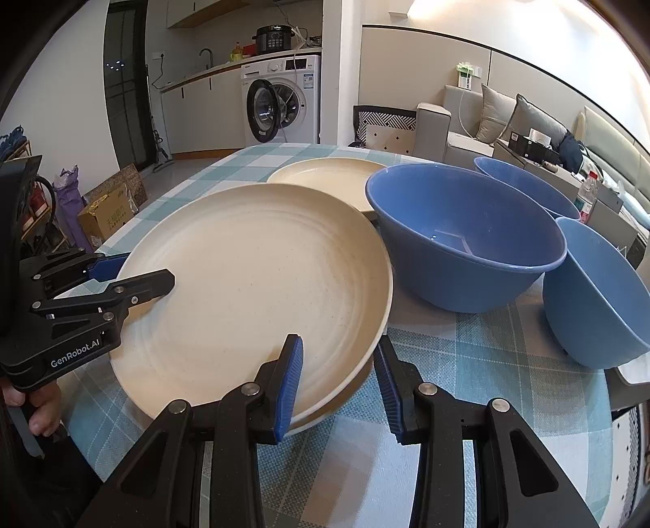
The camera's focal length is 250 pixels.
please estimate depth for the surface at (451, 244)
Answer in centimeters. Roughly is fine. 23
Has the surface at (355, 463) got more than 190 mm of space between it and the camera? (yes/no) No.
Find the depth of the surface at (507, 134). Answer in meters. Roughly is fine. 1.10
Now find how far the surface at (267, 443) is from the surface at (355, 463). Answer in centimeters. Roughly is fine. 8
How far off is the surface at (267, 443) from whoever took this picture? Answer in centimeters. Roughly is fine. 6
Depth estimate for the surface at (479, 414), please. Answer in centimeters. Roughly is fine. 6
